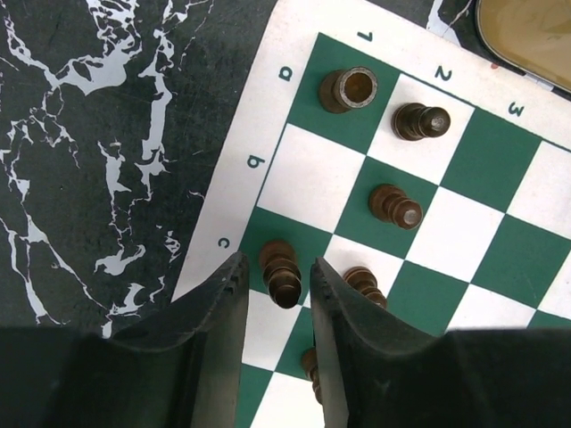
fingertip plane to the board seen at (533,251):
23 millimetres.
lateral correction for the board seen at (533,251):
123 millimetres to the right.
